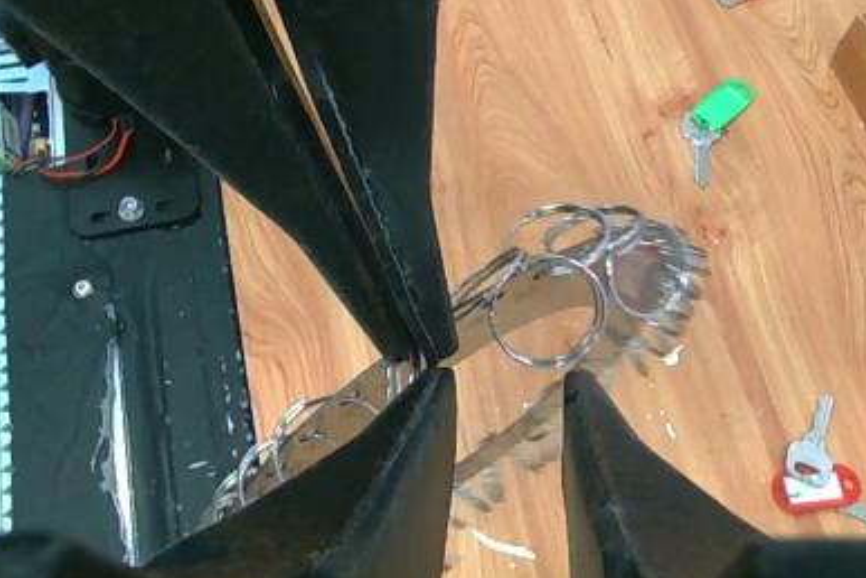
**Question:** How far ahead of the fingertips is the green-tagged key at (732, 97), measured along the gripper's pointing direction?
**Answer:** 36.0 centimetres

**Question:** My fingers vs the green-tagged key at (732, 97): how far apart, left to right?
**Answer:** 12.6 centimetres right

